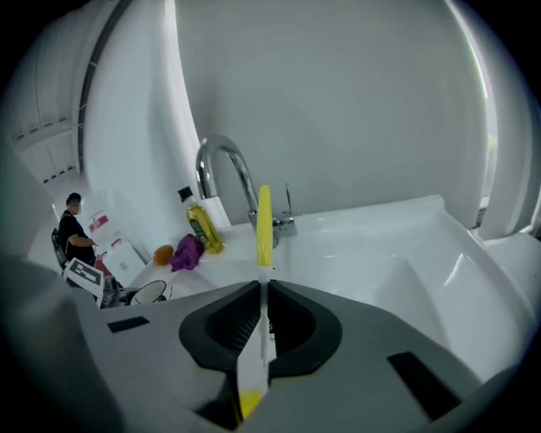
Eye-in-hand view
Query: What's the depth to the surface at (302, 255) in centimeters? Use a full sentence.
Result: The depth of the surface at (302, 255) is 26.7 cm.
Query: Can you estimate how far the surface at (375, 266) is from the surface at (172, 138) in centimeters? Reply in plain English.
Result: Straight-line distance, the surface at (172, 138) to the surface at (375, 266): 68.1 cm.
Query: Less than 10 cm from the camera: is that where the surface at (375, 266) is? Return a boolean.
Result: false
